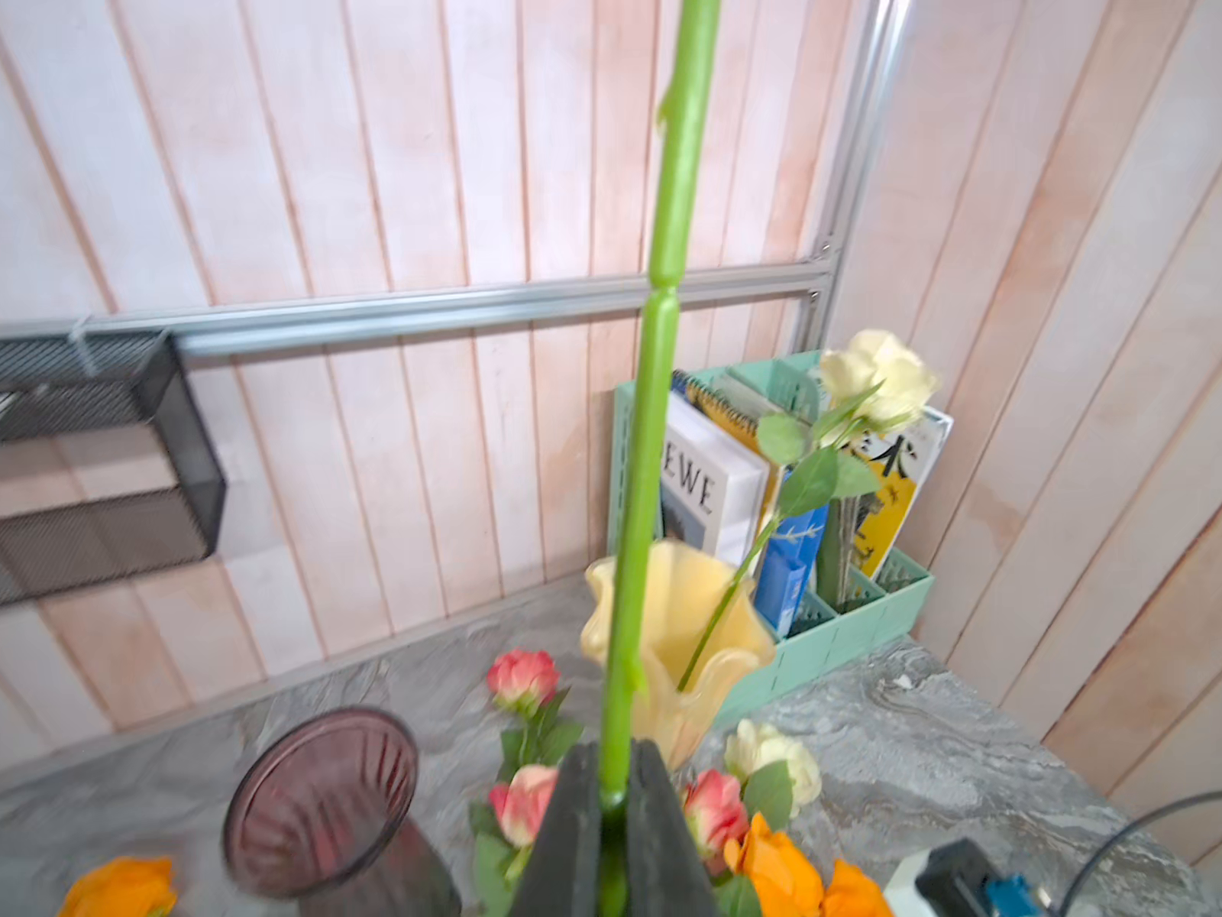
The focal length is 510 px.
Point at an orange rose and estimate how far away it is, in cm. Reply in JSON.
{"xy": [127, 886], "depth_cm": 37.7}
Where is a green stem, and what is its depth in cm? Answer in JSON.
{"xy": [733, 587], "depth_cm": 39.7}
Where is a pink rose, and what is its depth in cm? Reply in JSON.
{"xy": [519, 800], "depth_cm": 42.4}
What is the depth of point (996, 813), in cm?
49.1
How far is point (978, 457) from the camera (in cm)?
59.3
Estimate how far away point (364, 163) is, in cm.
44.0
